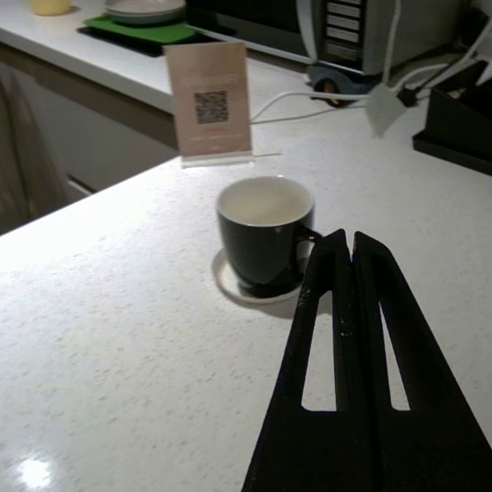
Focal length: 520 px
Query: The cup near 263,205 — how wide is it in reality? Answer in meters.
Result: 0.080 m.
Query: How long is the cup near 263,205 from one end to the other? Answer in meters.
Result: 0.117 m.
